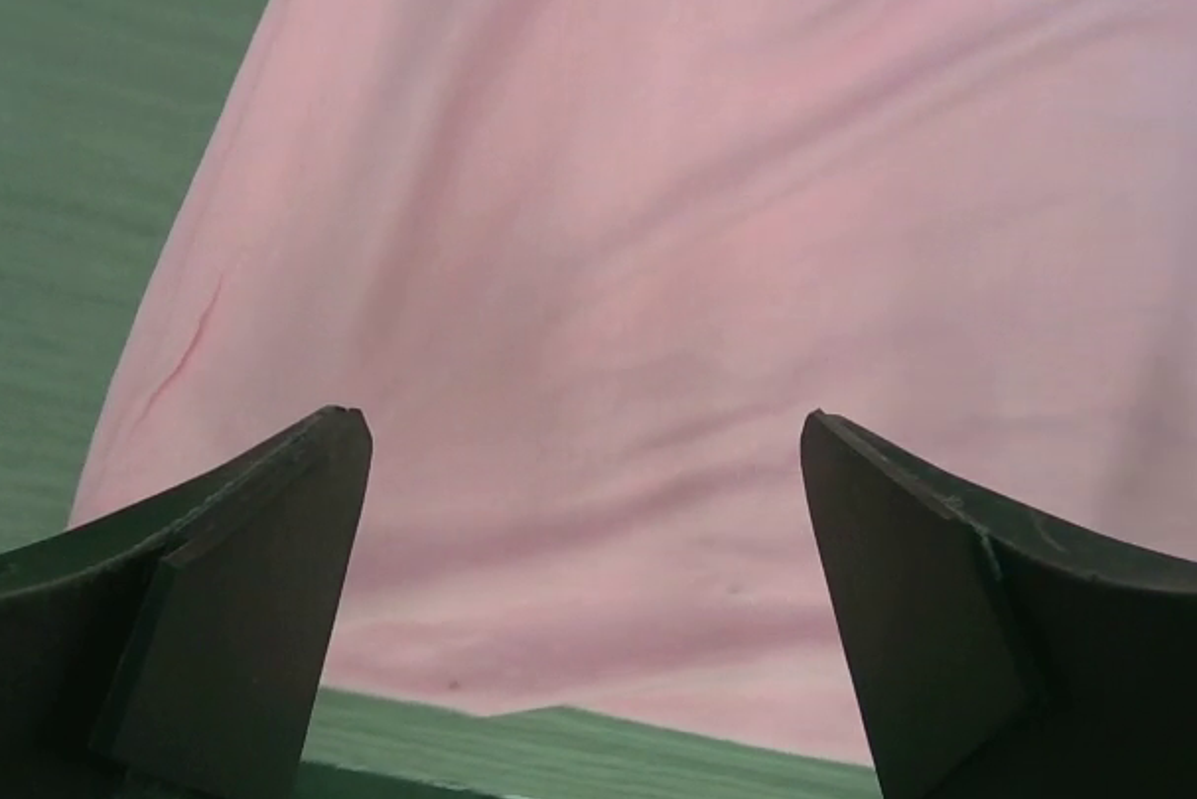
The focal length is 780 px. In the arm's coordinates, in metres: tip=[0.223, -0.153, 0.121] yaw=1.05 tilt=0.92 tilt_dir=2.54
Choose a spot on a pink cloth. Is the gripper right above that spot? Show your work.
Pink cloth: at (610, 168)
Going straight down, the gripper lands at: (552, 410)
Error right in the picture: about 0.019 m
Error up in the picture: about 0.083 m
Picture right, in the arm's axes = (cos(yaw), sin(yaw)) = (cos(1.05), sin(1.05)) = (0.498, 0.867)
Picture up, in the arm's axes = (-sin(yaw), cos(yaw)) = (-0.867, 0.498)
Move = error right * picture right + error up * picture up = 0.019 * (0.498, 0.867) + 0.083 * (-0.867, 0.498) = (-0.062, 0.058) m
Goal = tip + move = (0.223, -0.153) + (-0.062, 0.058) = (0.161, -0.095) m
Distance to move = sqrt((-0.062)^2 + 0.058^2) = 0.085 m
Lined up (within 0.02 m)? 0.085 >= 0.02, so no
